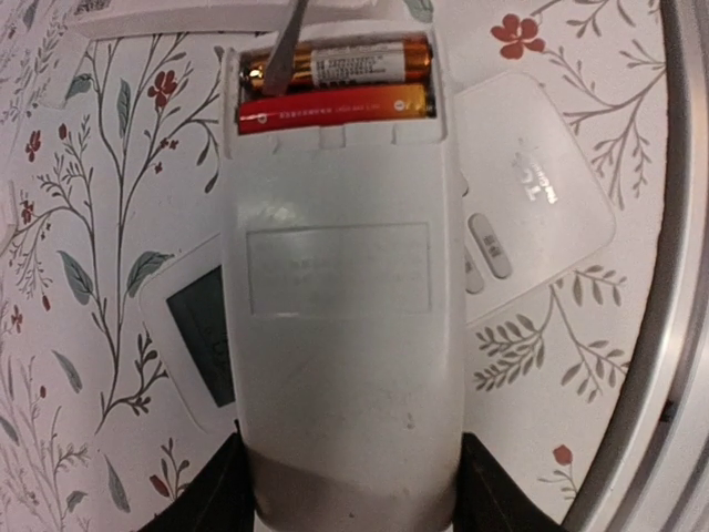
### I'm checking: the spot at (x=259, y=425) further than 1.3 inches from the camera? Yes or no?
Yes.

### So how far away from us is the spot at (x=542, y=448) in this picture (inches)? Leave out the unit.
3.9

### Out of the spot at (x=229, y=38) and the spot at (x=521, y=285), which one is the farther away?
spot at (x=229, y=38)

